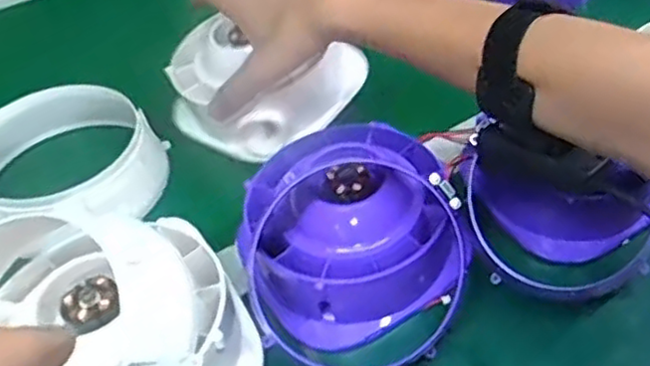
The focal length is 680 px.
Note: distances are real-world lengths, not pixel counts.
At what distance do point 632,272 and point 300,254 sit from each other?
0.208 m

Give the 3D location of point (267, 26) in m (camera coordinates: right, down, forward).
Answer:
(-0.038, -0.106, 0.467)

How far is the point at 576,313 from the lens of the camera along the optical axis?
0.420 m

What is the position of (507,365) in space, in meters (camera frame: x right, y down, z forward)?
(0.110, 0.109, 0.409)

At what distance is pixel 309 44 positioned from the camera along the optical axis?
430mm

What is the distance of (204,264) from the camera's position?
427mm

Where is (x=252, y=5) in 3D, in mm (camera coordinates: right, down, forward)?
(-49, -123, 477)

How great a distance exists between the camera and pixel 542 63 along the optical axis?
31.5 centimetres

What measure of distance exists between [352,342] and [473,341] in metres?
0.073

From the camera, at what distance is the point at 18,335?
0.523 ft

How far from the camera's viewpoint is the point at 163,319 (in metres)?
0.361

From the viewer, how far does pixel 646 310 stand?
1.334 ft

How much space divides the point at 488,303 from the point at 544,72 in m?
0.180

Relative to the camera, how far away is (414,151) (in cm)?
46.8

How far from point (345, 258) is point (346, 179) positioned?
4.8cm

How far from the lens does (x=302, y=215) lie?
431 mm
